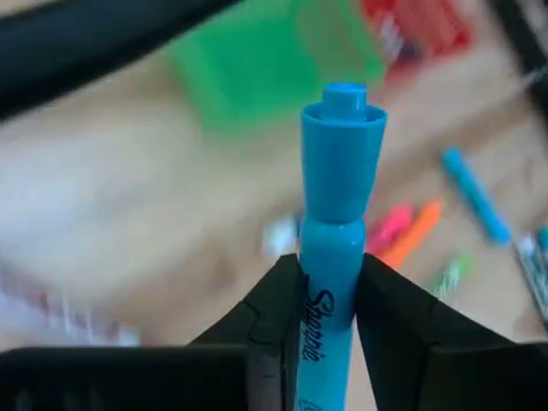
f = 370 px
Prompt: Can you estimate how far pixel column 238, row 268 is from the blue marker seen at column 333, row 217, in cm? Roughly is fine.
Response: Around 17 centimetres.

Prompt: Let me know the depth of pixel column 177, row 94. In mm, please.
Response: Roughly 261 millimetres from the viewpoint.

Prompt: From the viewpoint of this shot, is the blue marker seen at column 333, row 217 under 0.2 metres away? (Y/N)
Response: Y

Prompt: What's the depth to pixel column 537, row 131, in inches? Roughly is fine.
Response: Close to 20 inches.

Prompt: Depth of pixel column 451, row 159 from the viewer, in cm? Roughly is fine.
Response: It's about 37 centimetres away.

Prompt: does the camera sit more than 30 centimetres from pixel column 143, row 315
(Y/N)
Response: N

